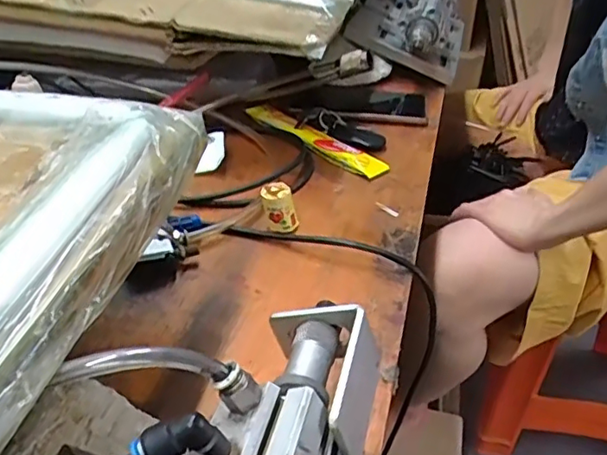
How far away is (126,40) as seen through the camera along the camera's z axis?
63.2 centimetres

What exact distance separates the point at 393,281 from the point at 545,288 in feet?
0.999

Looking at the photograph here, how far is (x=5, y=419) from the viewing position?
20.1 centimetres

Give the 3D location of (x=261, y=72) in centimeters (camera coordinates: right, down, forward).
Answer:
(-5.0, -18.5, 70.7)

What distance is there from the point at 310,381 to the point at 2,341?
0.139 m

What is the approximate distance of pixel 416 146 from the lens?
2.165ft

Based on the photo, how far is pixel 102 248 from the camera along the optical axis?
0.262 metres

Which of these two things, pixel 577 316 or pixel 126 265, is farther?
pixel 577 316

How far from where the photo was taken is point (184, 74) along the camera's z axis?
2.224 ft

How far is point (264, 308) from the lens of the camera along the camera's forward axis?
43.9 cm

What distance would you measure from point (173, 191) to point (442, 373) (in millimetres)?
535

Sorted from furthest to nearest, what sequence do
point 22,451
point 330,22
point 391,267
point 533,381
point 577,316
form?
point 533,381 > point 577,316 > point 330,22 > point 391,267 > point 22,451

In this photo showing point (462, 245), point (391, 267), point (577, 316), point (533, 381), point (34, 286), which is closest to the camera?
point (34, 286)

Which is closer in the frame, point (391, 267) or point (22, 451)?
point (22, 451)

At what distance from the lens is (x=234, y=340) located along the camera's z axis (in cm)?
41.1

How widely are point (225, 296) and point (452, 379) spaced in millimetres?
432

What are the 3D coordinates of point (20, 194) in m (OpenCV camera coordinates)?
(-0.144, -0.017, 0.301)

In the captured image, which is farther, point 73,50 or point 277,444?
point 73,50

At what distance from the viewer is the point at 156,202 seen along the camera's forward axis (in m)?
0.312

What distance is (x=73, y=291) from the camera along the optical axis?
243 millimetres

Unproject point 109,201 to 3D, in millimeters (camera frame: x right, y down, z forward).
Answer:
(-94, -12, 287)

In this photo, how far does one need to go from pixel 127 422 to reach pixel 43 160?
147 mm

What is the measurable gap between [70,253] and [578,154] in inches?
30.28
